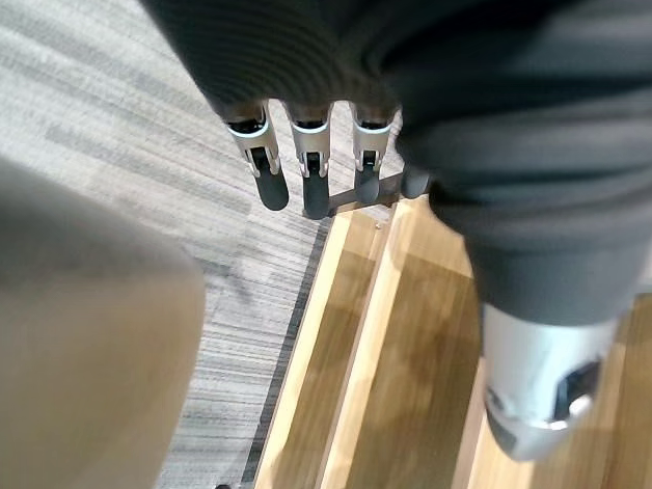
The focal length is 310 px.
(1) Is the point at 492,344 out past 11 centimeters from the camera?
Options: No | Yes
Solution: No
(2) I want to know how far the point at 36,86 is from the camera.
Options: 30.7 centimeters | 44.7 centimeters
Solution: 44.7 centimeters
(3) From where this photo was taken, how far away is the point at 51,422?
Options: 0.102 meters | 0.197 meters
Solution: 0.102 meters
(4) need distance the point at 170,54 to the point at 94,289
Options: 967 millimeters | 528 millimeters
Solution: 528 millimeters
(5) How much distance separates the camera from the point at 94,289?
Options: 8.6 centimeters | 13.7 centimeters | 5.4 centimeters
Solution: 13.7 centimeters
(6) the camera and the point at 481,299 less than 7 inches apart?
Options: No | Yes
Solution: Yes
